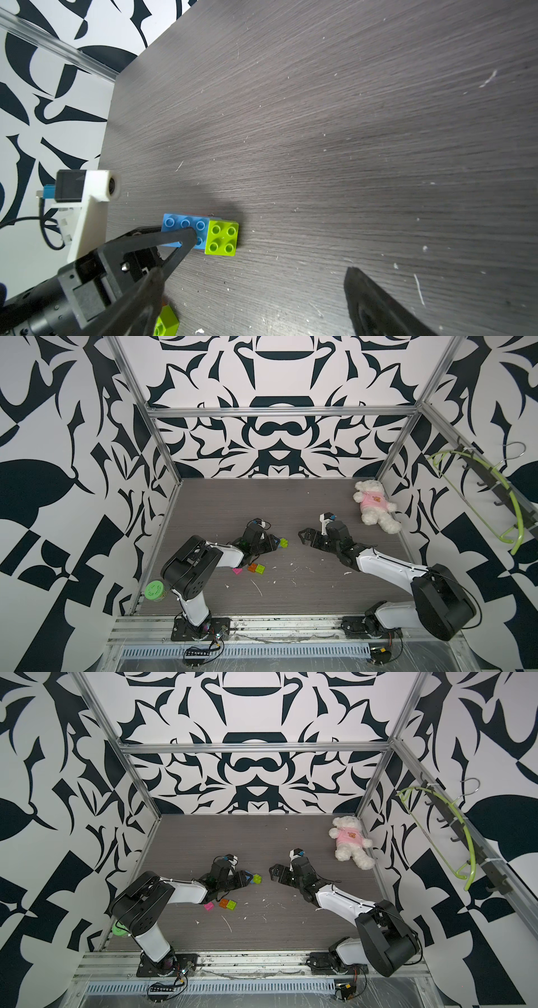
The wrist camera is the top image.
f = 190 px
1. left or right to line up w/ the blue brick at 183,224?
The blue brick at 183,224? left.
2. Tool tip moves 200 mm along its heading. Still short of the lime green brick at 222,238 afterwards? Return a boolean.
False
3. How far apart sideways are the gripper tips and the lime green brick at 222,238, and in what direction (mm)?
For the lime green brick at 222,238: 42 mm left.
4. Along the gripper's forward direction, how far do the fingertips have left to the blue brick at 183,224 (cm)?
Roughly 9.3 cm.
